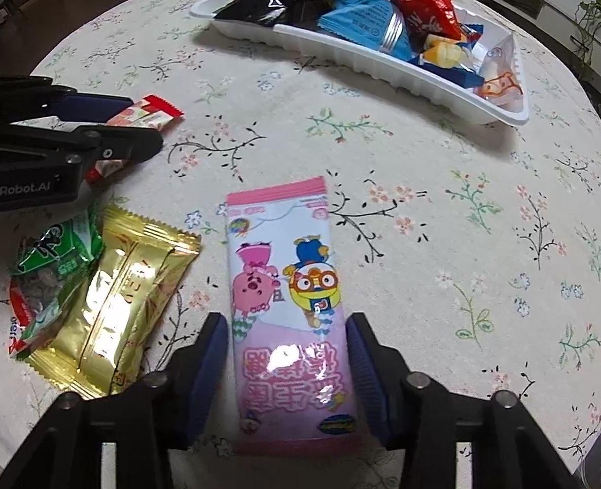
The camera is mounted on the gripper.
Q: the spot at pixel (130, 400) vs the spot at pixel (368, 88), which is further away
Options: the spot at pixel (130, 400) | the spot at pixel (368, 88)
A: the spot at pixel (368, 88)
Q: Checking: how far is the spot at pixel (340, 284) from my camera right now?
Options: 55.3 centimeters | 13.4 centimeters | 27.2 centimeters | 6.6 centimeters
A: 13.4 centimeters
Q: Which has the larger distance to the camera, the spot at pixel (206, 57) or the spot at pixel (321, 303)?
Options: the spot at pixel (321, 303) | the spot at pixel (206, 57)
A: the spot at pixel (206, 57)
Q: How far back from the lens is the spot at pixel (328, 364)?
Options: 18.7 centimeters | 11.2 centimeters
A: 11.2 centimeters
Q: How far off is the spot at pixel (331, 83) from whoever took this picture?
Options: 12.4 centimeters | 19.2 centimeters | 8.0 centimeters | 29.6 centimeters
A: 19.2 centimeters
Q: Give me the direct distance from the spot at pixel (130, 400) to the spot at pixel (328, 364).
Options: 7.2 centimeters | 14.6 centimeters | 29.3 centimeters
A: 7.2 centimeters
Q: how far the spot at pixel (321, 303) from the spot at pixel (340, 284)
In centimeters, please.
A: 1.6 centimeters
